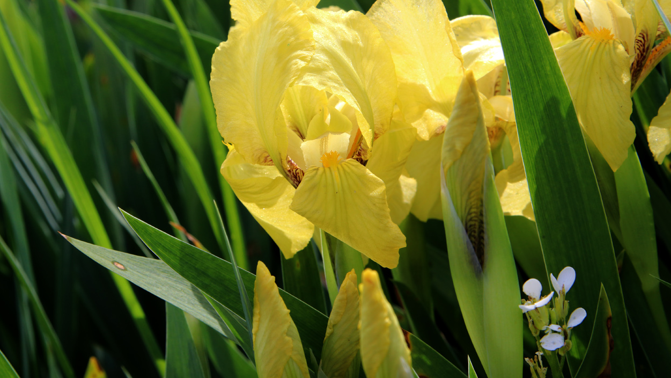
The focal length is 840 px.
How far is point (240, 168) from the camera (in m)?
0.233
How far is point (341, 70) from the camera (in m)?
0.219
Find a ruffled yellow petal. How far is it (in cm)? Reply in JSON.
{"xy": [260, 80], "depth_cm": 22.0}
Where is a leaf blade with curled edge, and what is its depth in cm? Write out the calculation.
Pixel: (156, 283)
Endpoints: (64, 236), (235, 338)
Size in the image = sqrt((235 - 64)**2 + (338 - 236)**2) = 199 px
Actual size ~ 5.5 cm
Depth = focal length * actual size / size in the image = 840 * 5.5 / 199 = 23.2 cm
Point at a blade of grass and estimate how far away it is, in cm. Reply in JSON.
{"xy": [207, 116], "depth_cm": 30.6}
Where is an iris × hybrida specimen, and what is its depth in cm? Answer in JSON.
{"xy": [312, 120], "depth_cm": 23.2}
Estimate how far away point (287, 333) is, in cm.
20.2
